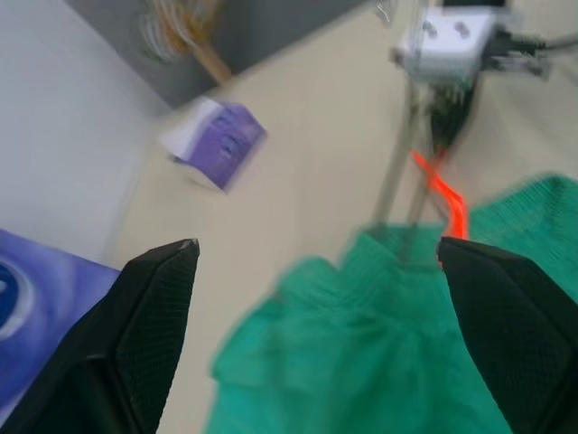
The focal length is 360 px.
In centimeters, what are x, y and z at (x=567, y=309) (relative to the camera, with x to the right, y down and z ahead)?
(5.0, 1.6, 6.2)

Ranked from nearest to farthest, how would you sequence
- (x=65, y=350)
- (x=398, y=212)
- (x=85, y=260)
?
(x=65, y=350) → (x=398, y=212) → (x=85, y=260)

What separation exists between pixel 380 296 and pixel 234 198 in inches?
11.03

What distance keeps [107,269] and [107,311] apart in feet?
1.363

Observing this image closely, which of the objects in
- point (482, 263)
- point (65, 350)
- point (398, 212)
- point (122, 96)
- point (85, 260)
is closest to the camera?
point (65, 350)

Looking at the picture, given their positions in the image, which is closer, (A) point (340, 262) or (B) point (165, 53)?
(A) point (340, 262)

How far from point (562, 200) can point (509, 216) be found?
34mm

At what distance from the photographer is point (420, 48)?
0.729 feet

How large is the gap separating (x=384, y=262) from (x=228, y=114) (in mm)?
331

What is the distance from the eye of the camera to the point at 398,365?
0.236 metres

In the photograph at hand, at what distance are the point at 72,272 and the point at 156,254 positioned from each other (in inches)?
15.55

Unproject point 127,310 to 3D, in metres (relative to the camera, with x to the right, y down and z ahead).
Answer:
(-0.029, 0.017, 0.063)

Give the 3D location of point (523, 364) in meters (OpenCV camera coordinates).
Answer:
(0.045, 0.028, 0.067)

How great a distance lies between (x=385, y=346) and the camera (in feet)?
0.816

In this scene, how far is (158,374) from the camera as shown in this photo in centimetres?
7.1

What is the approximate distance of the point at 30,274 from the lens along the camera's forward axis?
38.3 cm

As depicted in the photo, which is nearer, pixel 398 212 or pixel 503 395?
pixel 503 395

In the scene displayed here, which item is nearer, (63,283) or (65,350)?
(65,350)

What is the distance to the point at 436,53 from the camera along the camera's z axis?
218 mm

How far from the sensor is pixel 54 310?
379mm

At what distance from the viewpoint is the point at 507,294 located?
0.071 m

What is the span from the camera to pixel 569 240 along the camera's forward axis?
9.13 inches

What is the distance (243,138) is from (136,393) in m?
0.492
